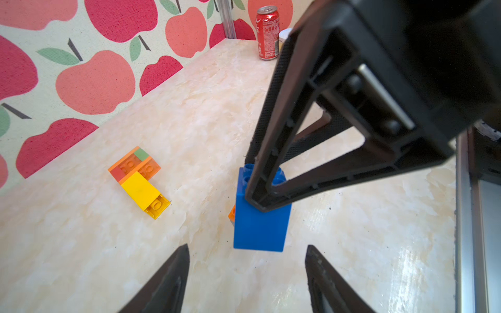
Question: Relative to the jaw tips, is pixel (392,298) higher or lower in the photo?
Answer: Lower.

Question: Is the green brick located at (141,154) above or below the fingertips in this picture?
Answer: Above.

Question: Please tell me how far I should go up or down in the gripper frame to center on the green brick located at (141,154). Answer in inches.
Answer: 2.5 in down.

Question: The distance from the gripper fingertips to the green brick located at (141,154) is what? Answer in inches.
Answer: 12.2 in.

